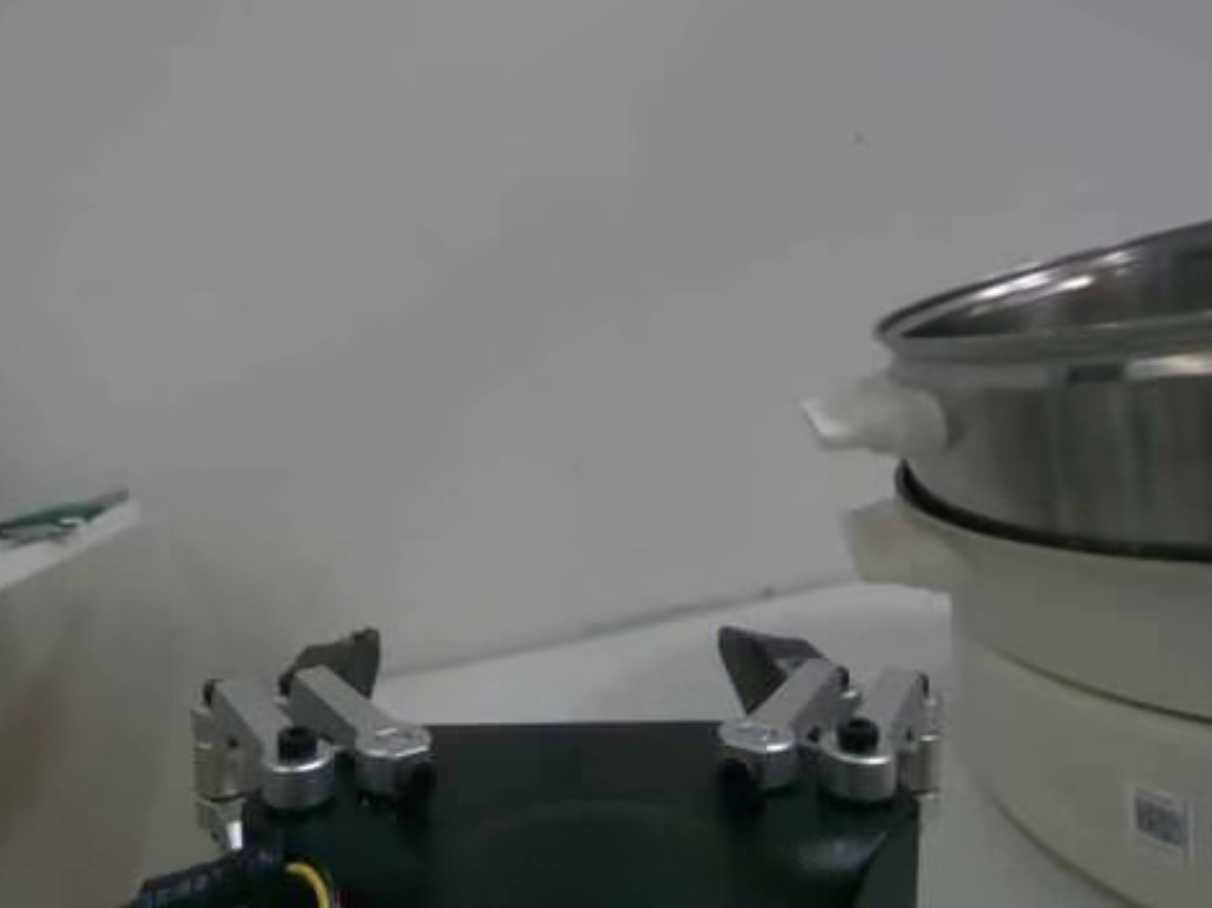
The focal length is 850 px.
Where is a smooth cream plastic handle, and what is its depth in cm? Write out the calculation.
Position in the image: (878, 415)
Edges: (806, 416), (945, 416)
Size in pixels = 945 − 806 = 139 px
Actual size ≈ 5.3 cm
Distance from the camera = focal length × actual size ÷ size in pixels = 850 × 5.3 ÷ 139 = 32.4 cm
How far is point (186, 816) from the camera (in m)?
0.787
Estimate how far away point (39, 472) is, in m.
0.741
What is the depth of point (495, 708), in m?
0.609
